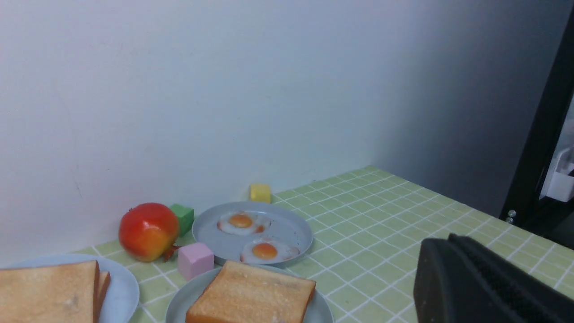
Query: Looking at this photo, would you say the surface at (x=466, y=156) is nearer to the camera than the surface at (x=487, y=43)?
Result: no
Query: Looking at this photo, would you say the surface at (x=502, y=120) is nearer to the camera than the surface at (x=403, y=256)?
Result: no
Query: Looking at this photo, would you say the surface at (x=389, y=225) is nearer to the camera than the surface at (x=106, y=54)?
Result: no
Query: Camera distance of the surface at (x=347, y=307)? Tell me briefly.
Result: Estimated at 513 millimetres.
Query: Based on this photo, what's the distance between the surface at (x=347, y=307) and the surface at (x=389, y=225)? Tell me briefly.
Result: About 259 millimetres apart.
